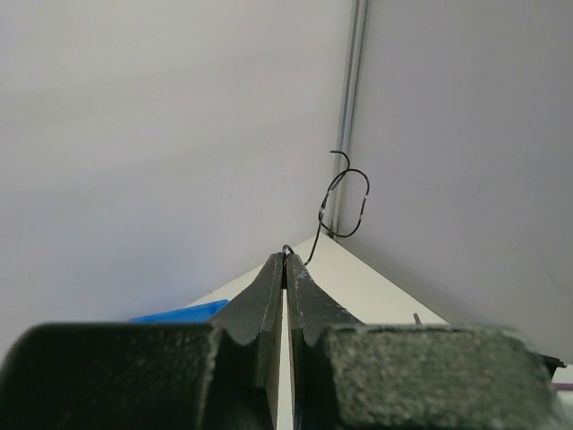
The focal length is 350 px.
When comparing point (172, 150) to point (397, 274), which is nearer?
point (172, 150)

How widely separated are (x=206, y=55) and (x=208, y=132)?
140mm

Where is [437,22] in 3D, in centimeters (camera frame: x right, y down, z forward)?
(28.4, -37.8, 66.6)

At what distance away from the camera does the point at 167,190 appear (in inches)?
27.25

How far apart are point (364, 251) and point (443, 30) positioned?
0.625 metres

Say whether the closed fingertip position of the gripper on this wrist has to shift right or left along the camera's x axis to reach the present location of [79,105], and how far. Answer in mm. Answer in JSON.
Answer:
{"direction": "left", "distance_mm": 313}

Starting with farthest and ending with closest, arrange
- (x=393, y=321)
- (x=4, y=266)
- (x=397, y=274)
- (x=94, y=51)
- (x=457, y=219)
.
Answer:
(x=397, y=274)
(x=393, y=321)
(x=457, y=219)
(x=4, y=266)
(x=94, y=51)

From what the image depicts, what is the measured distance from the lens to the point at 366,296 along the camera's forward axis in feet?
3.006

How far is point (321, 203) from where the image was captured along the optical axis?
3.418 feet

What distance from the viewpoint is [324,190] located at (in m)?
1.035

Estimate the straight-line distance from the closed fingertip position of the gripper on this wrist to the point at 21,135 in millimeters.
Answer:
530

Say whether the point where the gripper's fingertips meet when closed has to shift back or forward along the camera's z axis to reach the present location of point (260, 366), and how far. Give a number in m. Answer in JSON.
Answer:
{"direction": "back", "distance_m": 0.101}

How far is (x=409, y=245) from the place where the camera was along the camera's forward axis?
93.6cm

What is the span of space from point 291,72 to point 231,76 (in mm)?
150

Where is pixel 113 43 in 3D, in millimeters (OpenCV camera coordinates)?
(-259, -261, 512)

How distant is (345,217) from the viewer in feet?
3.589

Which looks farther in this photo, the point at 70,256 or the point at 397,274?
the point at 397,274

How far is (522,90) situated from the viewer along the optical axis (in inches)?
23.60

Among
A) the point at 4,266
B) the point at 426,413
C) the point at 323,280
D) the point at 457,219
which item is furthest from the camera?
the point at 323,280

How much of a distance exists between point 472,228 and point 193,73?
25.84 inches

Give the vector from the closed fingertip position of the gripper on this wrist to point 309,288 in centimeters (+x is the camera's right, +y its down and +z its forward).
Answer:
(0.8, 0.3, -4.8)

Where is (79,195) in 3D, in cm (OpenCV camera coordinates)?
(-35.3, -4.2, 58.6)

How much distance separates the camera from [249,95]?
707mm

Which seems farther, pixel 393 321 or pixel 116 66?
pixel 393 321

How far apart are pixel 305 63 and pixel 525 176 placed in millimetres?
495

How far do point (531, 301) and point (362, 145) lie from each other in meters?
0.525

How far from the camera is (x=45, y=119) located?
50.3cm
